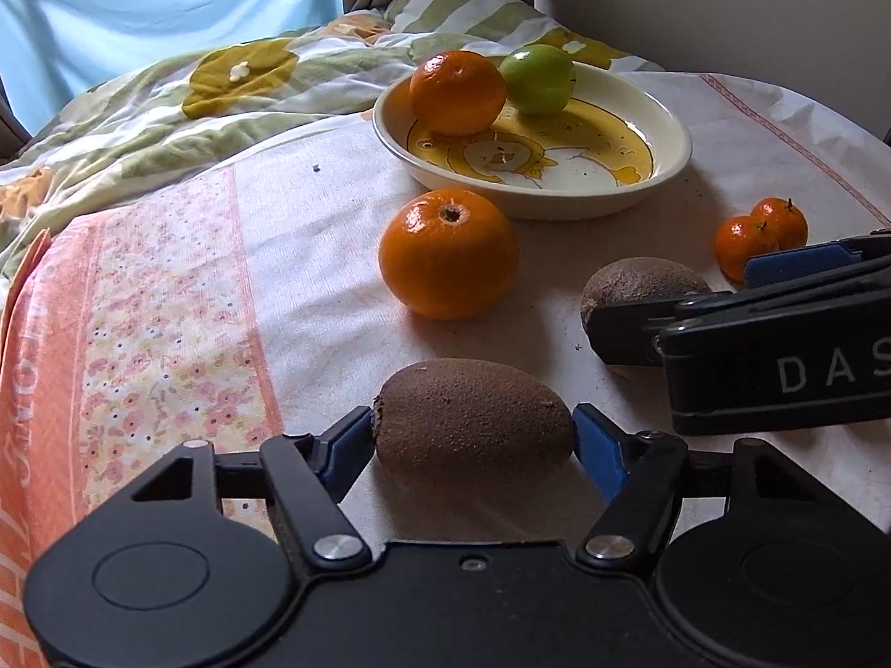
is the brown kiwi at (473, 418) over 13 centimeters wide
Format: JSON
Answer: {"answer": false}
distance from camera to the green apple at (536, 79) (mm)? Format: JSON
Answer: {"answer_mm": 282}
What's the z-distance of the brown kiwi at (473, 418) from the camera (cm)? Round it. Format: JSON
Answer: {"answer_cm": 13}
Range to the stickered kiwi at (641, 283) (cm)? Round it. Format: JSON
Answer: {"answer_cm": 16}
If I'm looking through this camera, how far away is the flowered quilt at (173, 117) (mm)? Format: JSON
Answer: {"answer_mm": 702}
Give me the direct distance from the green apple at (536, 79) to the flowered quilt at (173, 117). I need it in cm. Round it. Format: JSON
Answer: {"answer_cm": 79}
